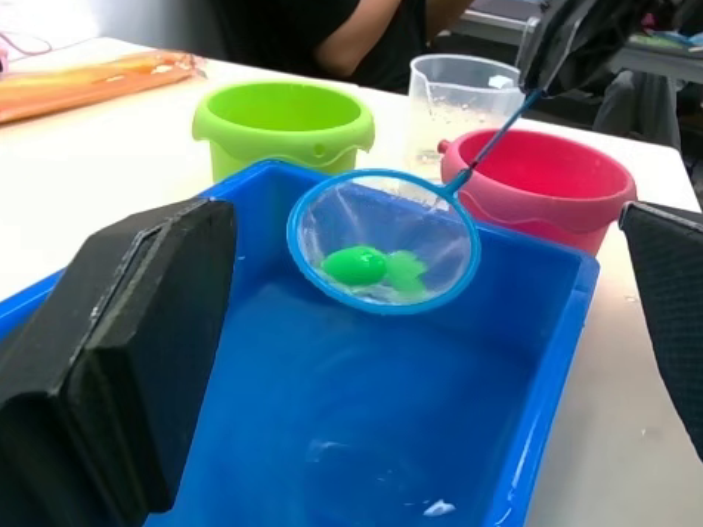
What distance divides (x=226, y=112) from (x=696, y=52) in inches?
38.58

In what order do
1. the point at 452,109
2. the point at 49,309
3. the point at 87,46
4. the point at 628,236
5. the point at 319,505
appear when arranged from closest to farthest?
1. the point at 49,309
2. the point at 628,236
3. the point at 319,505
4. the point at 452,109
5. the point at 87,46

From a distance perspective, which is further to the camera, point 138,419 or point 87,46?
point 87,46

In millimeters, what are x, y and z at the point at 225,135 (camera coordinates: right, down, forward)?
(-80, -81, 374)

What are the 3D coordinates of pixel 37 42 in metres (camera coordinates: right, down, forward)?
(-0.408, -0.289, 0.781)

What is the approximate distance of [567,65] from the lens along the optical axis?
275 mm

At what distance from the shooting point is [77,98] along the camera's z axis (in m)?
0.607

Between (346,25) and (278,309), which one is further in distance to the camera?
(346,25)

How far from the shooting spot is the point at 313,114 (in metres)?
0.468

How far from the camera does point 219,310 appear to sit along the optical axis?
0.090 meters

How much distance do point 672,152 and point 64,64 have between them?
0.756 meters

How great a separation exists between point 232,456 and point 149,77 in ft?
1.755

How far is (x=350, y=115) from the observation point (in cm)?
44.4

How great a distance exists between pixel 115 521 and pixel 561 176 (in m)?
0.360

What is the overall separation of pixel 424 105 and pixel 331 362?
241 millimetres

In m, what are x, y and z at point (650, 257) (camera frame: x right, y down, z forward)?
(0.046, -0.001, 0.087)

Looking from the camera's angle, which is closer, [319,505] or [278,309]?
[319,505]

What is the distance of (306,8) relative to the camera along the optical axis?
3.105 ft

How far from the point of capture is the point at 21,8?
76.5 cm

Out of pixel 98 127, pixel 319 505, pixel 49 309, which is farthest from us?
pixel 98 127

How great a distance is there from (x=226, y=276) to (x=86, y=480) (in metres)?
0.038

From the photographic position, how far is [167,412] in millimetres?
70

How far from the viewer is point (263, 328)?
0.316 meters
